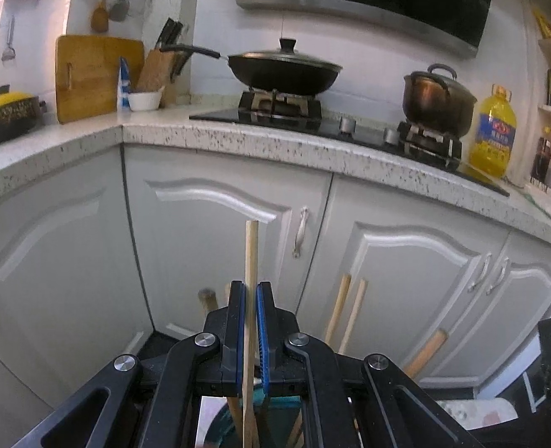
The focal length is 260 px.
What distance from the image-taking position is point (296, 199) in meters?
0.48

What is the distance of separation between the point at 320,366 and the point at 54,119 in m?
0.87

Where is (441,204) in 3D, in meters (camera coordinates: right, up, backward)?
(0.317, 0.039, -0.417)

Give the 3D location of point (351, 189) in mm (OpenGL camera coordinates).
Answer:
(137, 63, -448)

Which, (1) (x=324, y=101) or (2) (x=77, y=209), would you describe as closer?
(2) (x=77, y=209)

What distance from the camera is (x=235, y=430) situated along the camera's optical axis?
0.15 m

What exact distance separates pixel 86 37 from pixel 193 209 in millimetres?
661

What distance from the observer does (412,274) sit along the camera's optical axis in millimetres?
501

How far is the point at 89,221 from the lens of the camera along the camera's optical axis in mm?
441

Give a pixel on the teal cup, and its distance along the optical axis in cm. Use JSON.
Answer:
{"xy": [215, 437], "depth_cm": 13.5}

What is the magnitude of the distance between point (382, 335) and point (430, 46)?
103.3 centimetres

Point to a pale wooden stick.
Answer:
(251,257)

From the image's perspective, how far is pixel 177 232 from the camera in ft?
1.87

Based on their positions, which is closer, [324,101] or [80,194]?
[80,194]

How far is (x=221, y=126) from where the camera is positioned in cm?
45.1

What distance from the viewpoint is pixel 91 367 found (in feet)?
1.55

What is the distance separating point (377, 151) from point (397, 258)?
0.717 ft

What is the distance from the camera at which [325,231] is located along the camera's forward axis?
496mm

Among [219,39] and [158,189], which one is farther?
[219,39]
